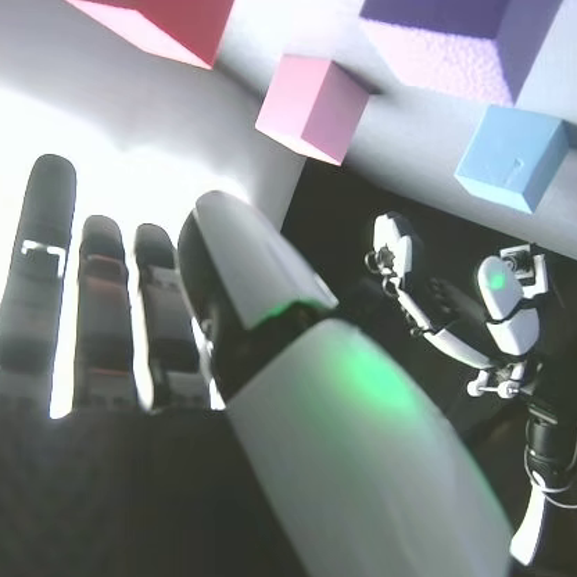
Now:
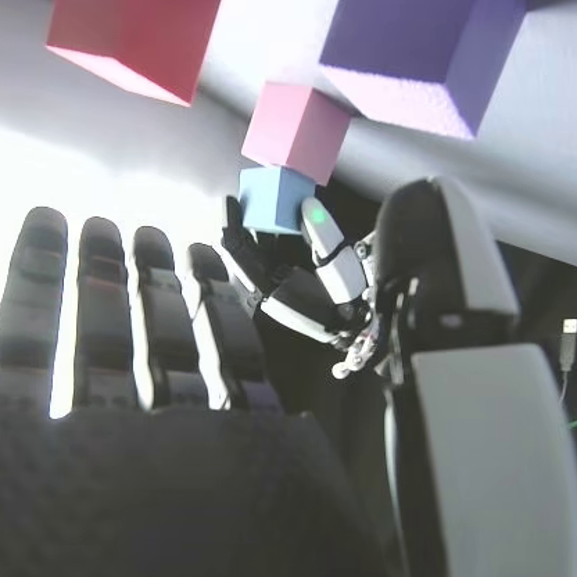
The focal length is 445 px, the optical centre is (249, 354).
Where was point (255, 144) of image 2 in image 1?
[269, 119]
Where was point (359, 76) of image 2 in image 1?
[403, 32]
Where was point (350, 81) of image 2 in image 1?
[391, 37]
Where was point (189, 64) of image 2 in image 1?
[214, 20]
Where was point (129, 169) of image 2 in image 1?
[137, 141]
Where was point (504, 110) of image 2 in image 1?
[532, 89]
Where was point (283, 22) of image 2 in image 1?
out of view
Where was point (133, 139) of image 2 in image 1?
[143, 110]
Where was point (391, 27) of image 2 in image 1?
out of view
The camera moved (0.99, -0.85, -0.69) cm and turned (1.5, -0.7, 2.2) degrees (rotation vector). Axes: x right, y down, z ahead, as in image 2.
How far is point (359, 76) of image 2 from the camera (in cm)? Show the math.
Same point in image 1: (403, 32)
Lens distortion: too large to triangulate
Depth: about 14.9 cm
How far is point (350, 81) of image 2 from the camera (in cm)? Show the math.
Same point in image 1: (391, 37)
Lens distortion: too large to triangulate
Depth: about 15.7 cm
